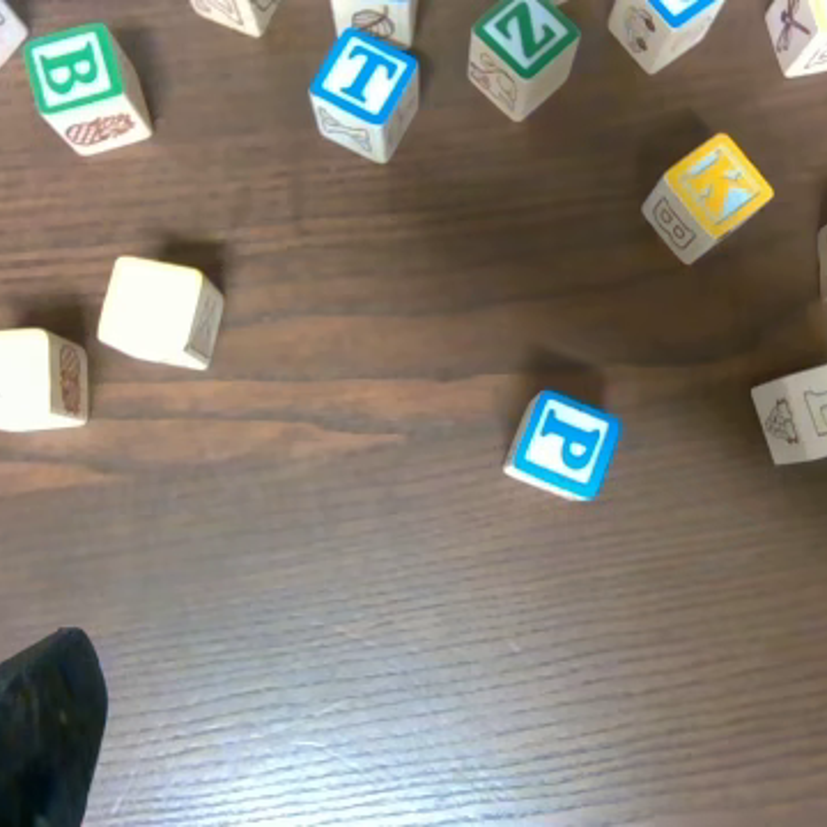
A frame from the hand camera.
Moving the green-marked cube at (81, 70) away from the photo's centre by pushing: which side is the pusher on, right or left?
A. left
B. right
B. right
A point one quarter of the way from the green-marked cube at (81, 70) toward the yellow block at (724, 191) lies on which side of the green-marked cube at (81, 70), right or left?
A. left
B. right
B. right
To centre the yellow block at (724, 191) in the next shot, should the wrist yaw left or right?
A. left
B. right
B. right
